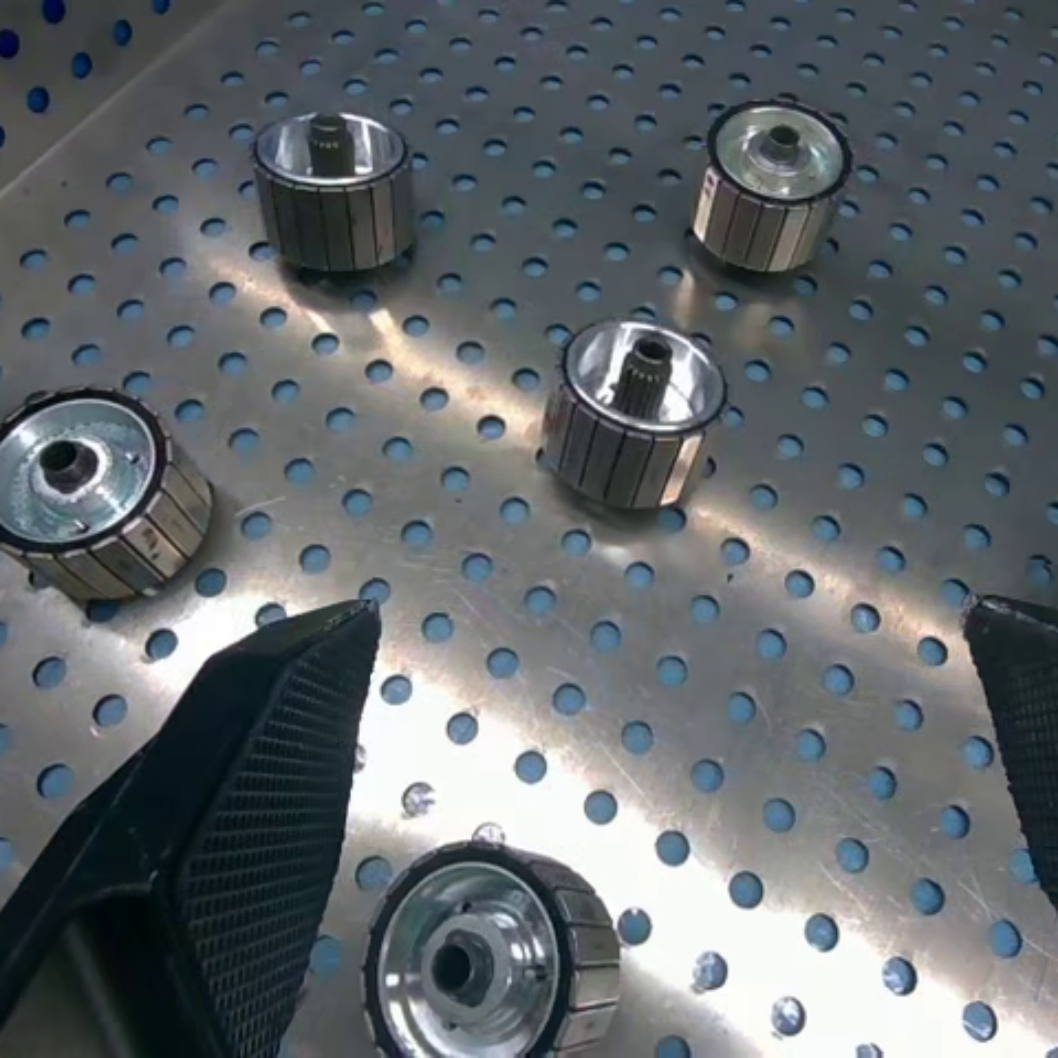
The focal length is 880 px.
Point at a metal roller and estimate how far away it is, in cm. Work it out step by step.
Position in the image: (776, 155)
Edges: (741, 267), (796, 104)
Apparent span = √((796 - 741)² + (267 - 104)²) = 172 px
Actual span ≈ 4.6 cm
Distance = focal length × actual span / apparent span = 880 × 4.6 / 172 = 23.5 cm
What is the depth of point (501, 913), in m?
0.143
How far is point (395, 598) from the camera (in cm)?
19.7
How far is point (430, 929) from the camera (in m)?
0.144
